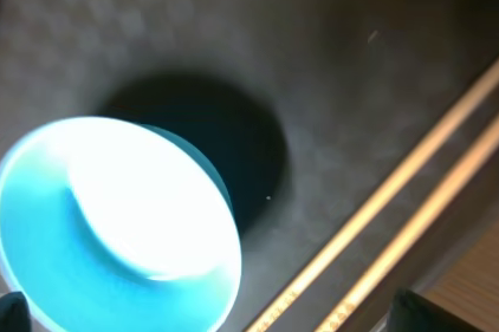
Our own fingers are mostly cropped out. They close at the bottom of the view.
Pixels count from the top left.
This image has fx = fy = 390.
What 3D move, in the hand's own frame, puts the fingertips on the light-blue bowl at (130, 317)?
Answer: 4.4 centimeters to the left, 7.7 centimeters down, 8.3 centimeters forward
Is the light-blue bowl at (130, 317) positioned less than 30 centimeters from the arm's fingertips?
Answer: Yes
